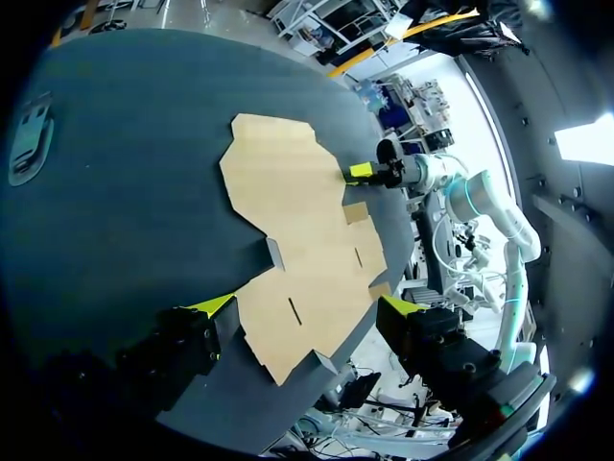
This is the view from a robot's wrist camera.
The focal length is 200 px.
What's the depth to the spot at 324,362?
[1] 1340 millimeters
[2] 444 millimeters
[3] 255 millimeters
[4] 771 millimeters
[3] 255 millimeters
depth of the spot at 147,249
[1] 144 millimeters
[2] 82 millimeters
[1] 144 millimeters
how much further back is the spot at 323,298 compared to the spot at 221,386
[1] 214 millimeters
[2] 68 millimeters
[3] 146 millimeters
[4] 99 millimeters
[3] 146 millimeters
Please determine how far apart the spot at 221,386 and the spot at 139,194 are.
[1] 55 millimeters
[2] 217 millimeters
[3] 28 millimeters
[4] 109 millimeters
[2] 217 millimeters
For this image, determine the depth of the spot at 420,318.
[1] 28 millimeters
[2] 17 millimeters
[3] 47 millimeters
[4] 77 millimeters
[4] 77 millimeters
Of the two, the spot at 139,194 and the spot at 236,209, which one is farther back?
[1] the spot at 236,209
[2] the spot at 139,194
[1] the spot at 236,209
